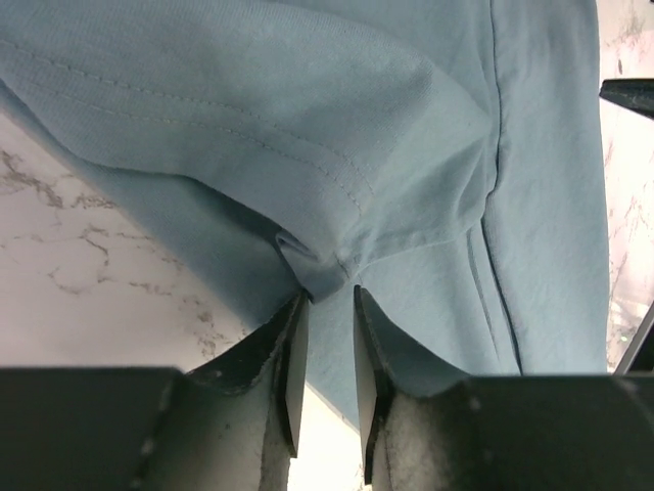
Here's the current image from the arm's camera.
From the viewpoint of this photo, the spot at pixel x=206, y=158 is eleven centimetres away.
Measured in 3D, the distance from the spot at pixel x=543, y=410 to the spot at pixel x=206, y=158 is ten centimetres.
From the viewpoint of this photo, the spot at pixel x=270, y=141 is eleven centimetres away.
